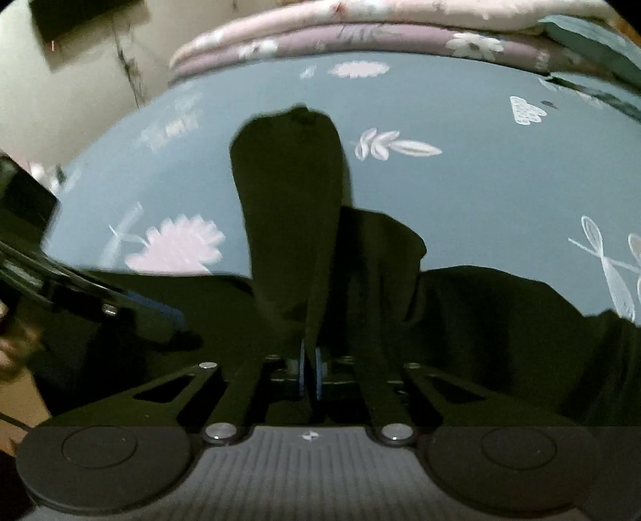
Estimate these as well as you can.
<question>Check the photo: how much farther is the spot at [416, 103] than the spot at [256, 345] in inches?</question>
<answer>around 8.2 in</answer>
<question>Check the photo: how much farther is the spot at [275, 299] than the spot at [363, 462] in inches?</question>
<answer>around 6.5 in</answer>
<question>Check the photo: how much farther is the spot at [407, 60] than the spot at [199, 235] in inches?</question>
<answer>around 10.7 in</answer>
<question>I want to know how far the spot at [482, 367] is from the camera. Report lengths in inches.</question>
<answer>around 5.6 in</answer>
